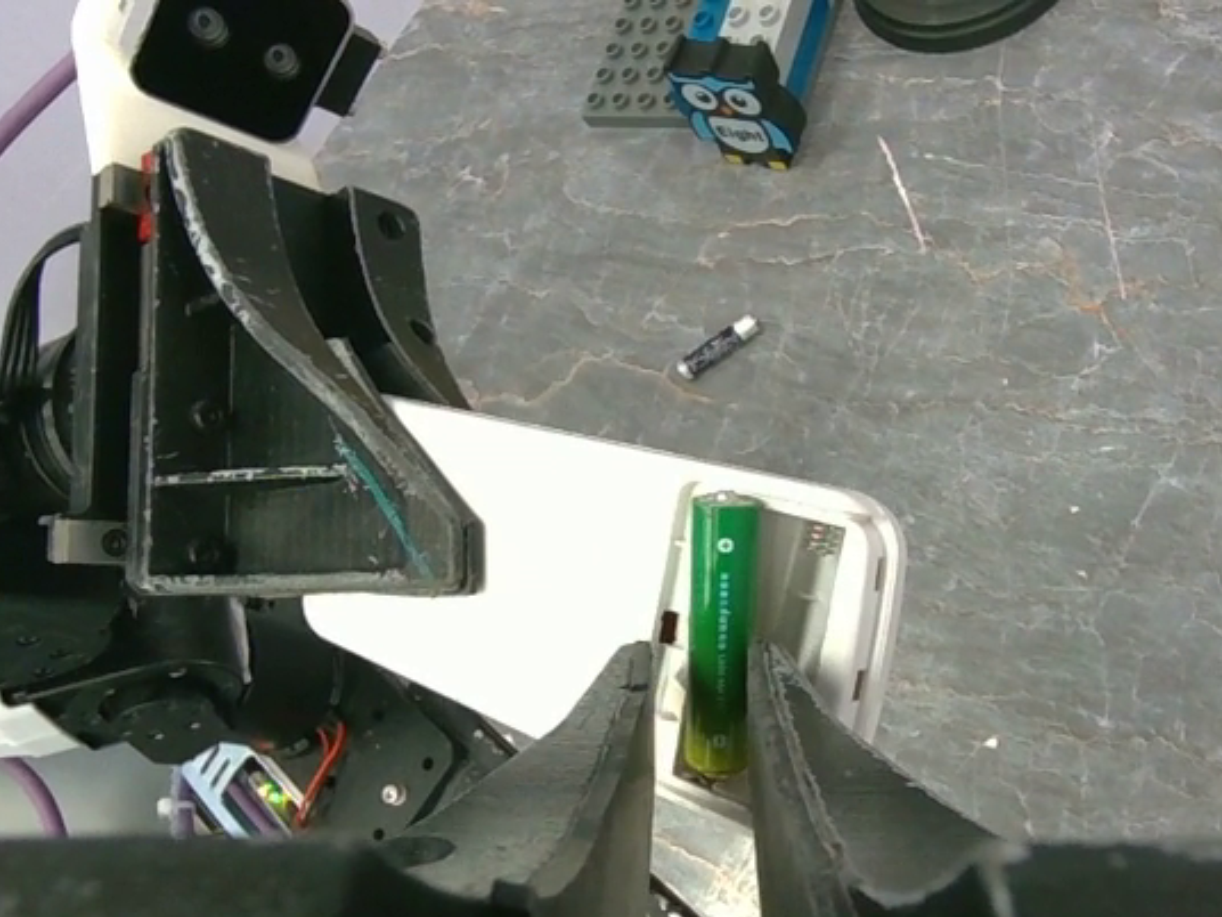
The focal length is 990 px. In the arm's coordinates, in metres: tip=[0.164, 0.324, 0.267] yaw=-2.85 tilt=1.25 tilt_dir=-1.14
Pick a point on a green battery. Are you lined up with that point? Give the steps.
Green battery: pixel (726, 514)
Spot straight below the gripper: (701, 663)
Gap right in the image ≈ 0.008 m
Gap up in the image ≈ 0.019 m
Image right, in the arm's axes = (cos(yaw), sin(yaw)) = (cos(-2.85), sin(-2.85)) = (-0.958, -0.287)
Image up, in the arm's axes = (-sin(yaw), cos(yaw)) = (0.287, -0.958)
Move = gap right × image right + gap up × image up = 0.008 × (-0.958, -0.287) + 0.019 × (0.287, -0.958) = (-0.002, -0.020) m
Target = tip + move = (0.164, 0.324) + (-0.002, -0.020) = (0.162, 0.304) m
Length of the move = √((-0.002)² + (-0.020)²) = 0.02010 m
Lined up (within 0.02 m)? 0.02010 ≥ 0.02, so no
